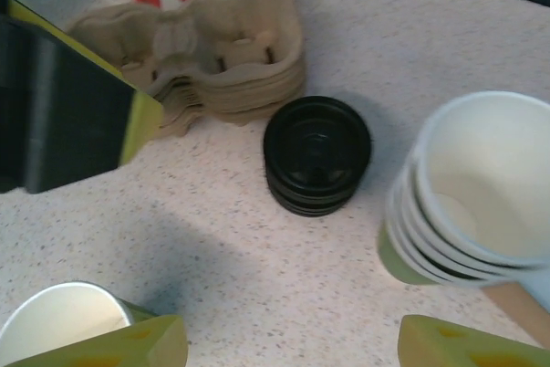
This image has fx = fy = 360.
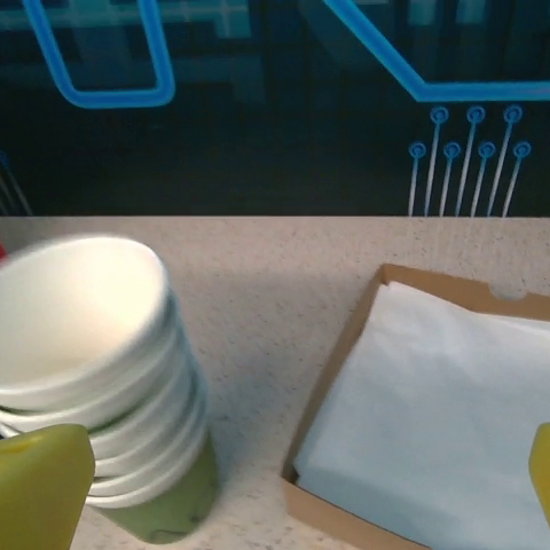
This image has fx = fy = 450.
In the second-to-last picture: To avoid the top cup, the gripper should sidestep left.
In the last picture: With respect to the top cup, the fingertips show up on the right side of the frame.
